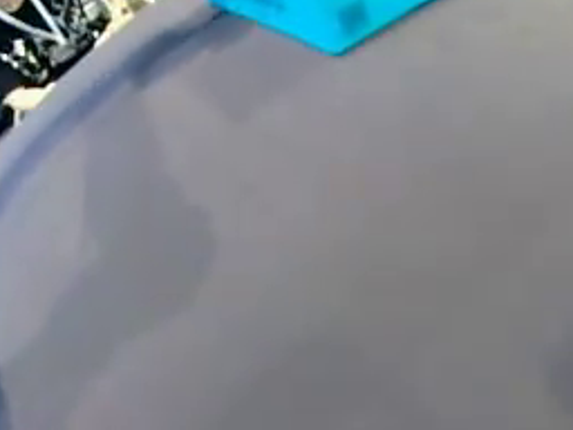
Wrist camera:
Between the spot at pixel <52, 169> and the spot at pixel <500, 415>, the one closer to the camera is the spot at pixel <500, 415>.
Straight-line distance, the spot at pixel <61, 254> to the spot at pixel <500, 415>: 53.5 cm.
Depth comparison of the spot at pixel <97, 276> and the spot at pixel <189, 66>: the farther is the spot at pixel <189, 66>.
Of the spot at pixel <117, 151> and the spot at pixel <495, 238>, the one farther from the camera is the spot at pixel <117, 151>.
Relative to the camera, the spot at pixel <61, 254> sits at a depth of 56.5 cm.
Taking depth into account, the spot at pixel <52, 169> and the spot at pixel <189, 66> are 26.0 cm apart.
